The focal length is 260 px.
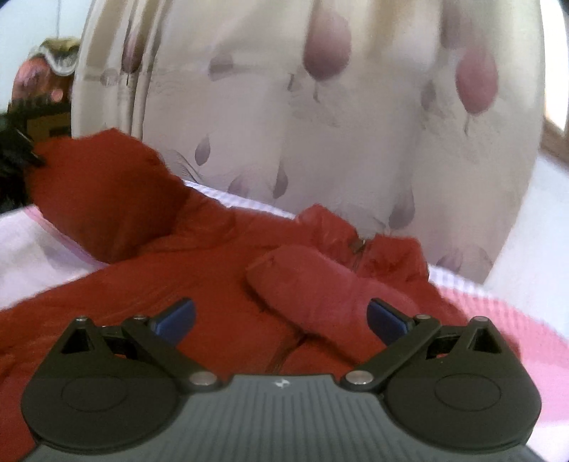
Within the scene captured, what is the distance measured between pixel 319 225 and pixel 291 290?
0.162 metres

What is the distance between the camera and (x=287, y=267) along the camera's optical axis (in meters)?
0.270

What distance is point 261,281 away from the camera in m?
0.257

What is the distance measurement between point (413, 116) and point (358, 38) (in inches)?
5.90

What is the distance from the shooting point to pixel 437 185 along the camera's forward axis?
14.22 inches

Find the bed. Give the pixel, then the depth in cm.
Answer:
(498, 313), 35.7 cm

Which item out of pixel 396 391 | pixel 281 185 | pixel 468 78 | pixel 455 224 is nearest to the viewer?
pixel 396 391

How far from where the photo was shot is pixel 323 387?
5.5 cm

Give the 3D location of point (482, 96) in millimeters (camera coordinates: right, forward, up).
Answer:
(288, 268, 211)

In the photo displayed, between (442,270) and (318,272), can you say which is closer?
(318,272)

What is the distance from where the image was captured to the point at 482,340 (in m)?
0.071

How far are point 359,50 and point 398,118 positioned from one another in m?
0.125

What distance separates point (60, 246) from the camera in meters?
0.314

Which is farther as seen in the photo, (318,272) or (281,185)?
(281,185)

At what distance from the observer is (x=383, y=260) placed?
33.8 centimetres

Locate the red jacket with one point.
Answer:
(199, 284)

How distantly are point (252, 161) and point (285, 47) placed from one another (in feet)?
0.815

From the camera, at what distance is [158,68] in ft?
1.654

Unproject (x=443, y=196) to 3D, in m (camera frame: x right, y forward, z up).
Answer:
(0.245, 0.359, 0.069)
